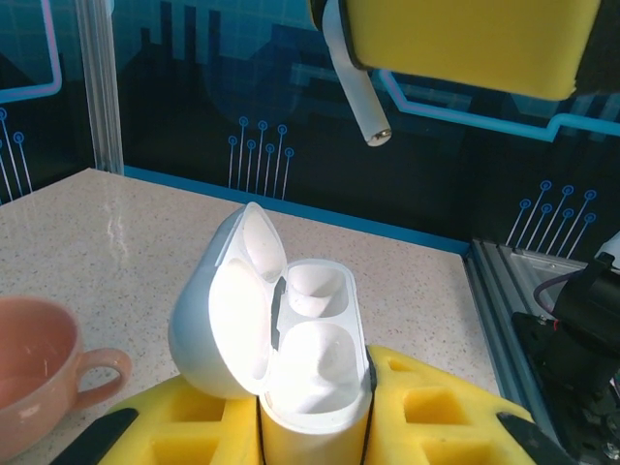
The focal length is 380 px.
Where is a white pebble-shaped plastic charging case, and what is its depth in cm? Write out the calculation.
Location: (244, 339)
Opposite edges: (189, 281), (368, 409)
Apparent size = √((368 − 189)² + (409 − 281)²) = 220 px
Physical size ≈ 3.9 cm
Distance = focal length × physical size ÷ apparent size = 380 × 3.9 ÷ 220 = 6.7 cm
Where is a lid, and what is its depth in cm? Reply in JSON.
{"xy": [250, 262], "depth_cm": 8.2}
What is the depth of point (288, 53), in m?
0.621
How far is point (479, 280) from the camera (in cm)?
60.1
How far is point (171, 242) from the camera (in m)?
0.541
